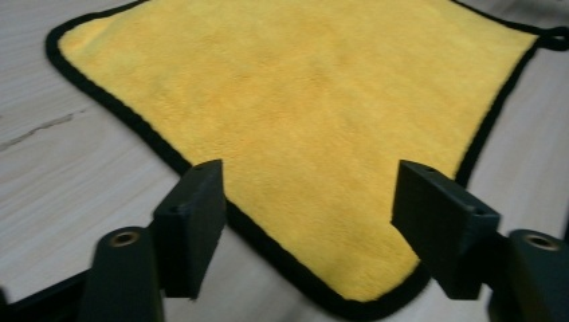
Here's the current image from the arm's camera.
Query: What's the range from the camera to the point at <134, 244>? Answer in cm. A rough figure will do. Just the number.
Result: 6
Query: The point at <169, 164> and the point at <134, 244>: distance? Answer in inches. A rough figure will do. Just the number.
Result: 4
